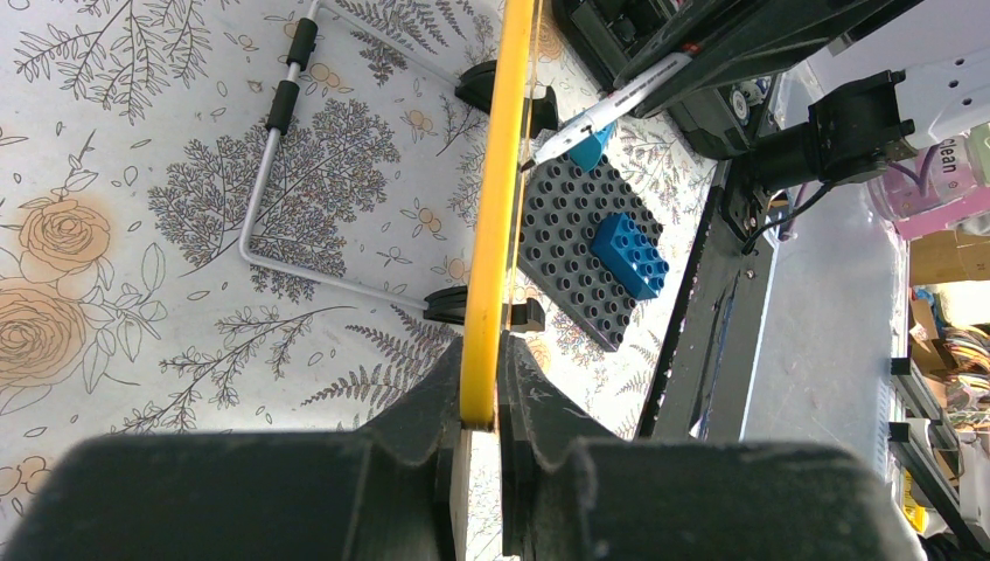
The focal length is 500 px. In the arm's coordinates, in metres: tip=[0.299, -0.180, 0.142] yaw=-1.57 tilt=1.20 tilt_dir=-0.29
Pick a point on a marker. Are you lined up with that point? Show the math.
Marker: pixel (624, 99)
Spot straight below the gripper: (339, 370)
Gap right in the picture ≈ 0.063 m
Gap up in the picture ≈ 0.106 m
Picture right, in the arm's axes = (cos(yaw), sin(yaw)) = (cos(-1.57), sin(-1.57)) = (0.001, -1.000)
Picture up, in the arm's axes = (-sin(yaw), cos(yaw)) = (1.000, 0.001)
Move = gap right × picture right + gap up × picture up = 0.063 × (0.001, -1.000) + 0.106 × (1.000, 0.001) = (0.106, -0.063) m
Goal = tip + move = (0.299, -0.180) + (0.106, -0.063) = (0.405, -0.243) m
Distance to move = √(0.106² + (-0.063)²) = 0.123 m
Lined up (within 0.02 m)? 0.123 ≥ 0.02, so no
